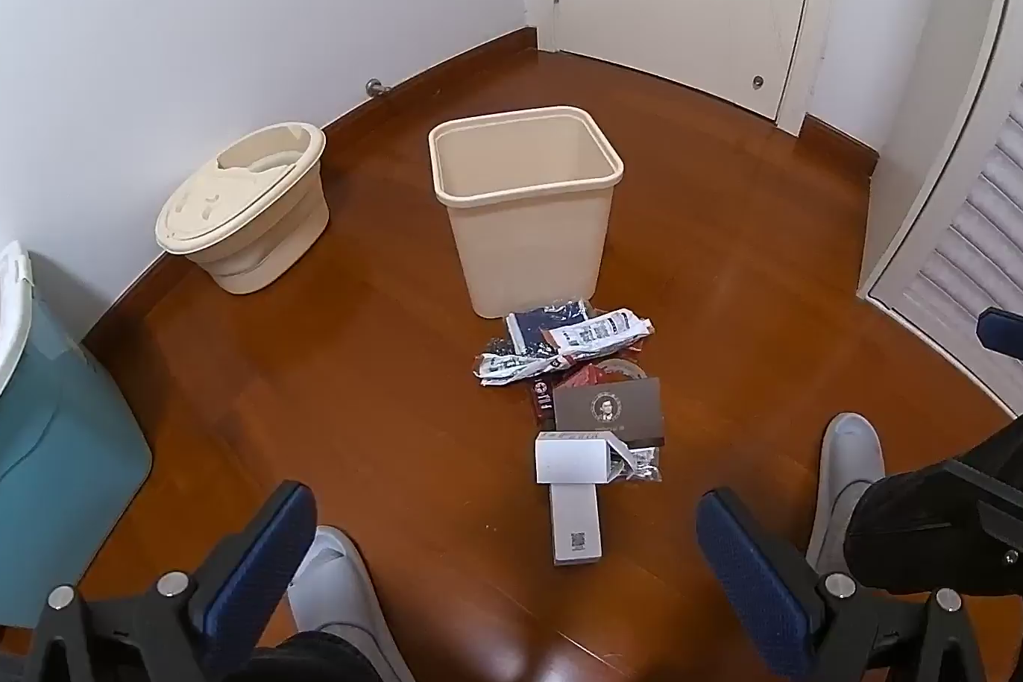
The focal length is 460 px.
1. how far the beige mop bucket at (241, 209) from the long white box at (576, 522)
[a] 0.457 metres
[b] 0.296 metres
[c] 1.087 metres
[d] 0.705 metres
[d] 0.705 metres
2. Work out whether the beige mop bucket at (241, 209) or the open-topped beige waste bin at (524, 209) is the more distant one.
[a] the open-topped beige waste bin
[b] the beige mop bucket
[b] the beige mop bucket
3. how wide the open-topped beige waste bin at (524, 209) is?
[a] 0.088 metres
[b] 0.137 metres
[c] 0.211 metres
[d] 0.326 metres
[c] 0.211 metres
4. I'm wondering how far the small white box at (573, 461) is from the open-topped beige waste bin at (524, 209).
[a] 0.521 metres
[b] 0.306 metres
[b] 0.306 metres
